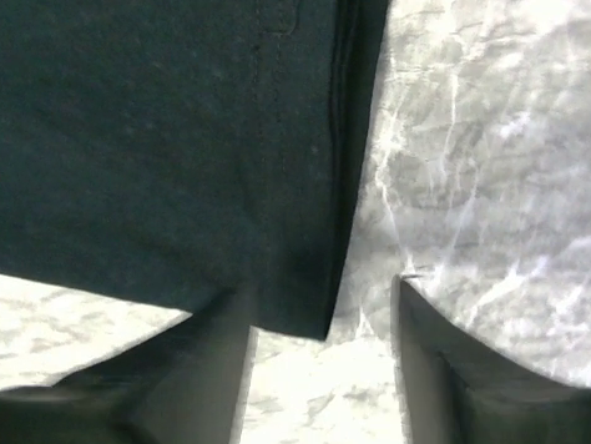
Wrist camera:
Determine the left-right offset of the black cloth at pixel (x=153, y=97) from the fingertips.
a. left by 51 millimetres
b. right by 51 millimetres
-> a. left by 51 millimetres
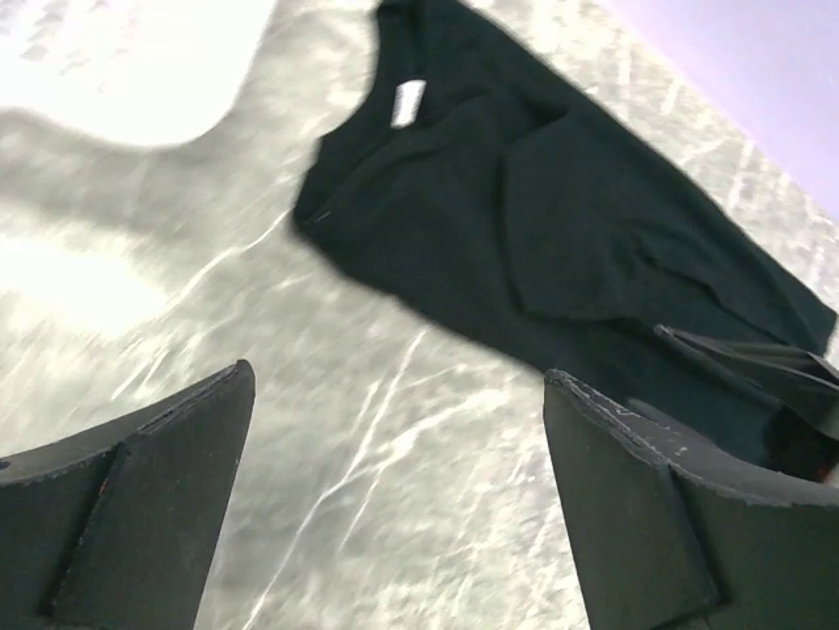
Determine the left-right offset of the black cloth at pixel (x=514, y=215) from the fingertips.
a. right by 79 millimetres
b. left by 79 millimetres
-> a. right by 79 millimetres
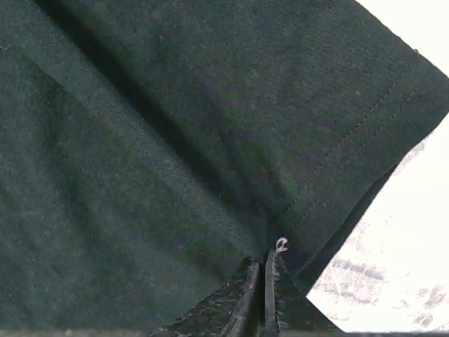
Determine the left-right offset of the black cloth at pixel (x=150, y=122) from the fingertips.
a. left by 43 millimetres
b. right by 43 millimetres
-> a. left by 43 millimetres
